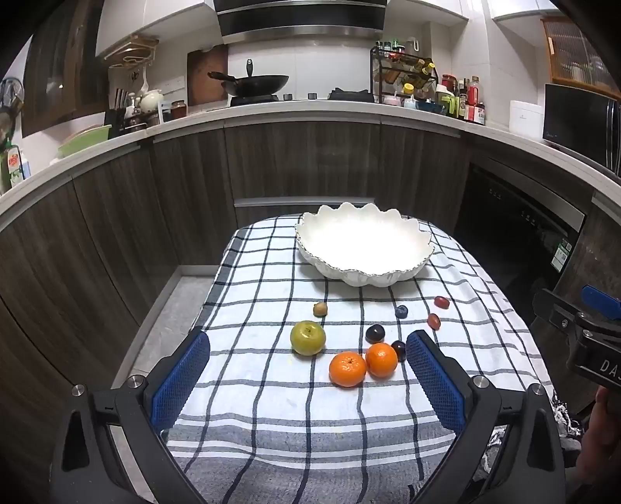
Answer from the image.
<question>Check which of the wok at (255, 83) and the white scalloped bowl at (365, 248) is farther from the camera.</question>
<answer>The wok</answer>
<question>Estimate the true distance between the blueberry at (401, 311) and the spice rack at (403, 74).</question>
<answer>1.254 m</answer>
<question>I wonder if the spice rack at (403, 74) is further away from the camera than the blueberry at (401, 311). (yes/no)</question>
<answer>Yes</answer>
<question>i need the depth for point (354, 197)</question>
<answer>0.933 m</answer>
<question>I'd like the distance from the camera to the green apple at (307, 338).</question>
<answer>0.292 m</answer>
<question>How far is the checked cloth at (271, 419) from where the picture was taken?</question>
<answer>0.234 m</answer>
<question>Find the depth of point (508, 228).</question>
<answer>0.581 m</answer>
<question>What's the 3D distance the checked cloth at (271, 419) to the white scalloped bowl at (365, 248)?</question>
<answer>0.405 m</answer>
